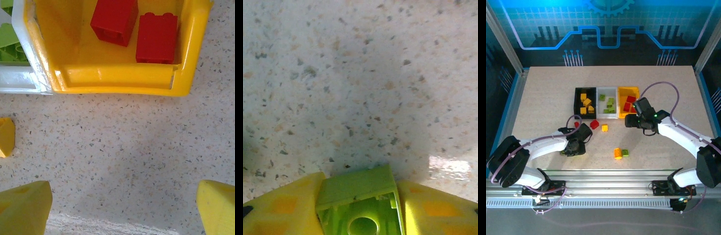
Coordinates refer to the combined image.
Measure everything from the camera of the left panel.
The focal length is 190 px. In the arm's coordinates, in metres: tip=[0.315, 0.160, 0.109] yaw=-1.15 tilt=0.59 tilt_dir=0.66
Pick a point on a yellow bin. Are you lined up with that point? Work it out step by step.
Yellow bin: at (120, 78)
Going straight down, the gripper lands at: (138, 165)
Gap right in the picture ≈ -0.011 m
Gap up in the picture ≈ 0.075 m
Picture right, in the arm's axes = (cos(yaw), sin(yaw)) = (cos(-1.15), sin(-1.15)) = (0.408, -0.913)
Picture up, in the arm's axes = (-sin(yaw), cos(yaw)) = (0.913, 0.408)
Move = gap right × picture right + gap up × picture up = -0.011 × (0.408, -0.913) + 0.075 × (0.913, 0.408) = (0.064, 0.041) m
Target = tip + move = (0.315, 0.160) + (0.064, 0.041) = (0.379, 0.201) m
Length of the move = √(0.064² + 0.041²) = 0.076 m
Lined up (within 0.02 m)? 0.076 ≥ 0.02, so no
